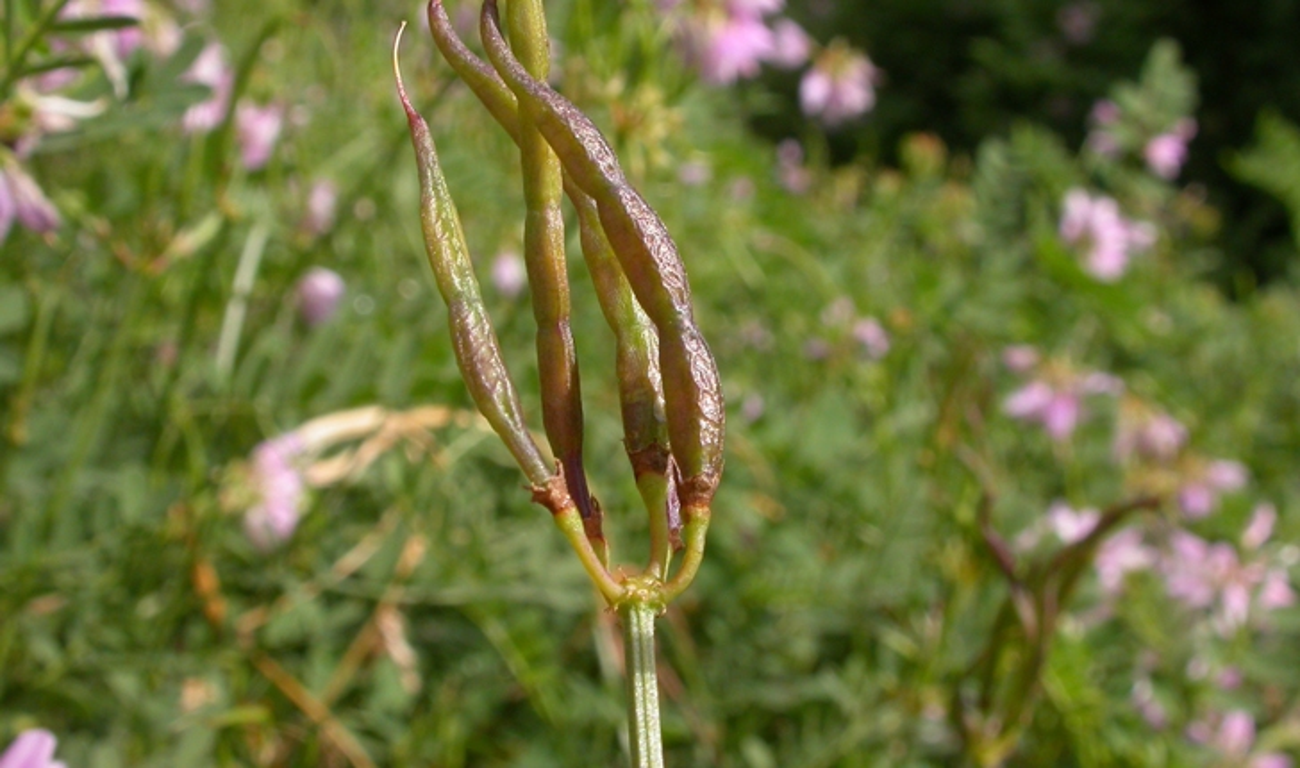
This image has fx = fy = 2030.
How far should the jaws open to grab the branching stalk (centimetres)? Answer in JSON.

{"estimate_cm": 0.2}

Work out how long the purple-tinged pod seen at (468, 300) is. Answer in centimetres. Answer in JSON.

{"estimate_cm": 3.3}

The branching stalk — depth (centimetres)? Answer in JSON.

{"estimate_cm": 13.3}

